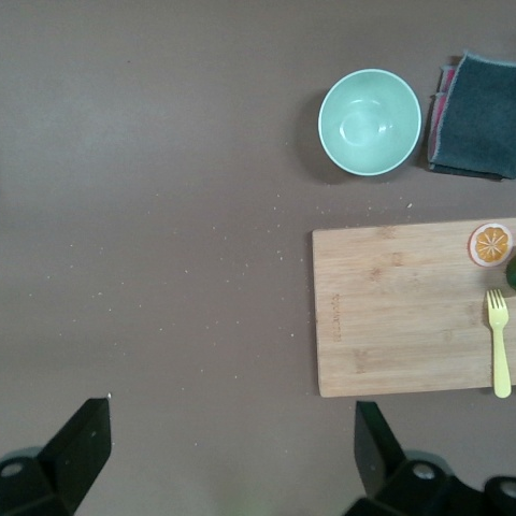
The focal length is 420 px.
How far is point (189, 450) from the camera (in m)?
0.62
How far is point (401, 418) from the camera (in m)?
0.61
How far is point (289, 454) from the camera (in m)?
0.62
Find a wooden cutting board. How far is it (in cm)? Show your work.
Pixel: (403, 327)
Opposite edges: (436, 223), (446, 389)
Size in pixels = sqrt((446 - 436)^2 + (389 - 223)^2) = 166 px
True size ≈ 23.6 cm
Depth = focal length * true size / size in pixels = 420 * 23.6 / 166 = 59.7 cm
